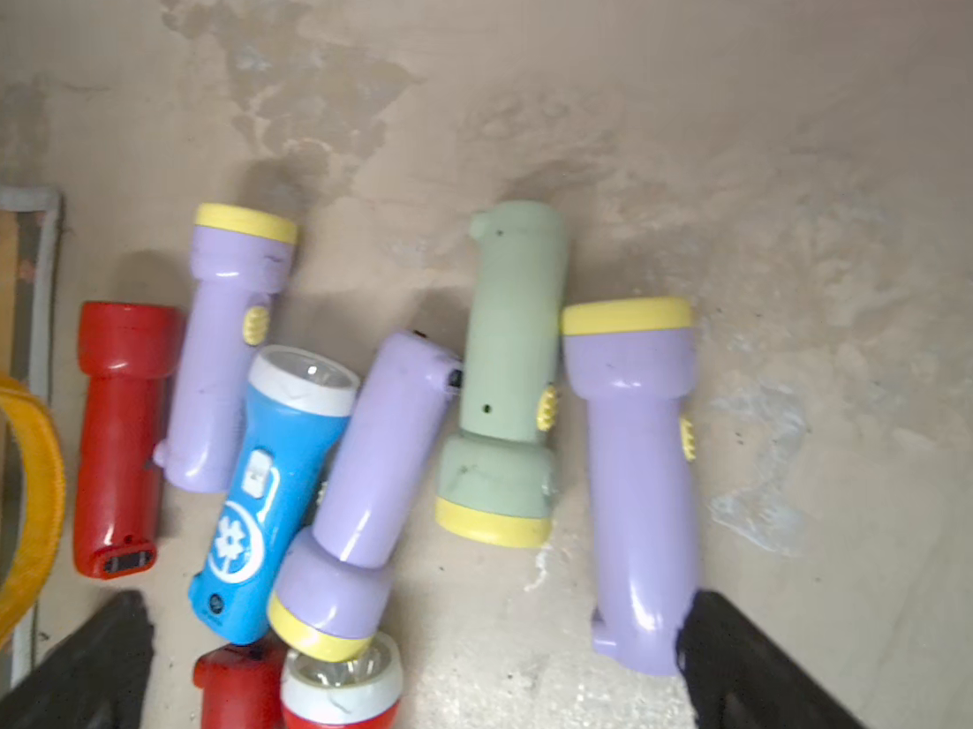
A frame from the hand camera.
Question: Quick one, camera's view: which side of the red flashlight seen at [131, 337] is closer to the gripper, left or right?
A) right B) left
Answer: A

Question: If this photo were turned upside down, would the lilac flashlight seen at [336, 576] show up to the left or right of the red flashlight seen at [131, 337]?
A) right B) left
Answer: B

